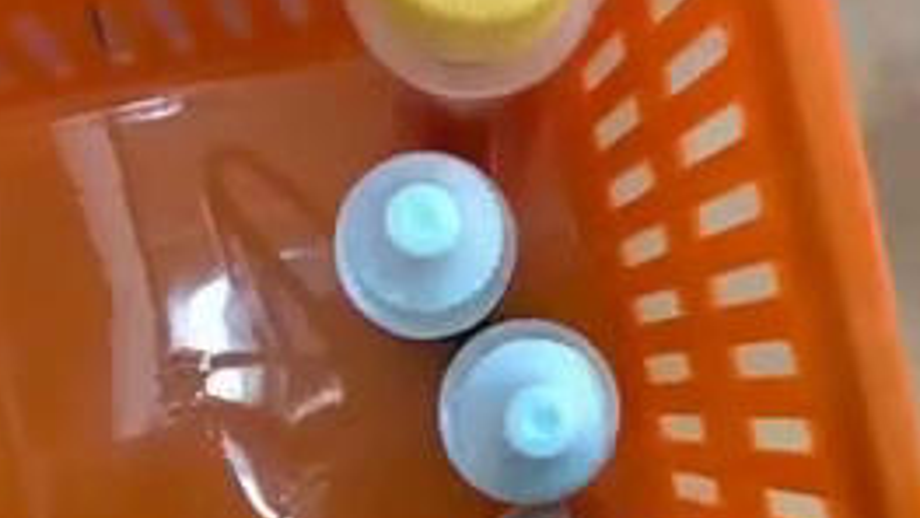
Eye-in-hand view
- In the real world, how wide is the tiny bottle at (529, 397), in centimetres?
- 1.6 centimetres.
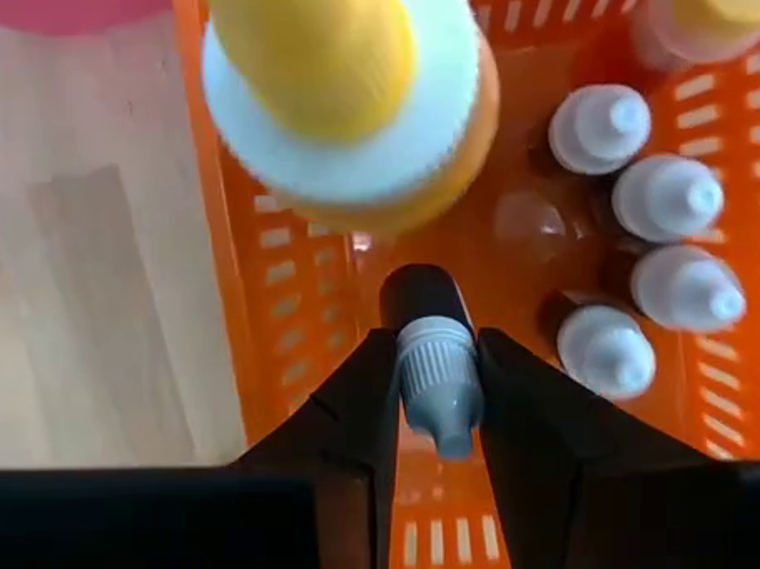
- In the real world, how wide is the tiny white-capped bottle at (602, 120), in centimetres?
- 1.9 centimetres.
